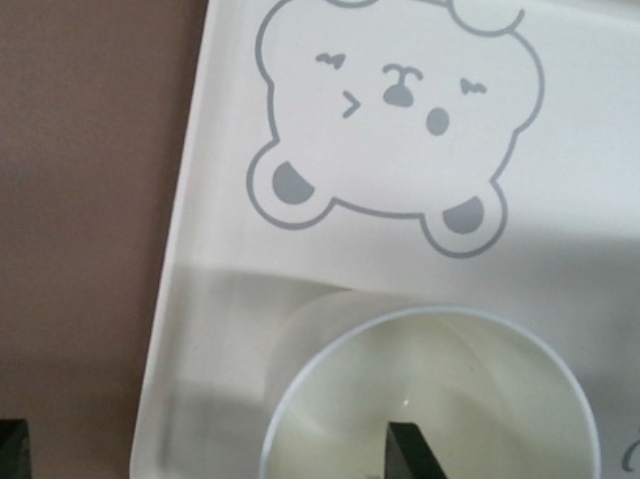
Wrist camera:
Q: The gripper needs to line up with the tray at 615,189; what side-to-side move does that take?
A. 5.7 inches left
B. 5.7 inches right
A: B
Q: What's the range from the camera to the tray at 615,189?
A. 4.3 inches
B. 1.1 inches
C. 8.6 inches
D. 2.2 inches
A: C
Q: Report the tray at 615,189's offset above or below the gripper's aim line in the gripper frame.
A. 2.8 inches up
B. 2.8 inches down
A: A
